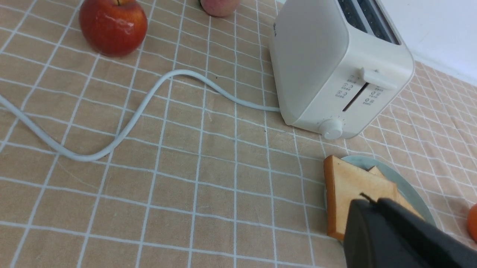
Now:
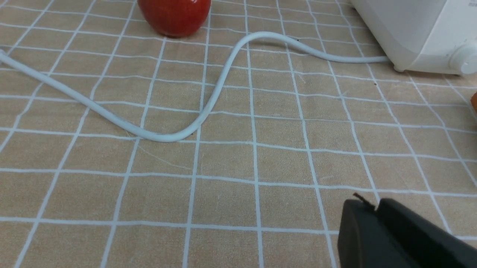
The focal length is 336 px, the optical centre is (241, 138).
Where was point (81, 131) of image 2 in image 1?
[9, 140]
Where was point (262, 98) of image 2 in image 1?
[172, 131]
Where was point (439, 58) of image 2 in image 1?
[312, 124]
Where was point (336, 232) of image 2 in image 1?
[197, 250]
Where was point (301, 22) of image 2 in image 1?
[224, 60]
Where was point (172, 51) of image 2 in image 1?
[102, 69]
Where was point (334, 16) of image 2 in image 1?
[253, 59]
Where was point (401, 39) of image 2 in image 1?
[290, 102]
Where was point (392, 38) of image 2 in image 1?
[285, 98]
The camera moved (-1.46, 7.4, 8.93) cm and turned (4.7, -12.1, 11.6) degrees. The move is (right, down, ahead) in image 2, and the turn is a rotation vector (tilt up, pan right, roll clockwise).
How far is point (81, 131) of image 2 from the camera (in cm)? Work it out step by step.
In image 1: (9, 140)
Lens distortion: small
With the camera's turn undone = (9, 140) rotated by (-4.7, 12.1, -11.6) degrees = (107, 201)
Shift in y = 201 - 131 = 70 px
Pixels from centre = 201 - 138 = 63 px
Depth = (focal length * move down - pixels from centre * move ahead) / shift = (336 * 7.4 - 63 * 8.93) / 70 = (2486.4 - 562.59) / 70 = 1923.81 / 70 = 27.5 cm
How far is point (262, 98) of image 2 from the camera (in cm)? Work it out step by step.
In image 1: (172, 131)
Lens distortion: small
With the camera's turn undone = (172, 131) rotated by (-4.7, 12.1, -11.6) degrees = (246, 165)
Shift in y = 165 - 98 = 67 px
Pixels from centre = 165 - 138 = 27 px
Depth = (focal length * move down - pixels from centre * move ahead) / shift = (336 * 7.4 - 27 * 8.93) / 67 = (2486.4 - 241.11) / 67 = 2245.29 / 67 = 33.5 cm
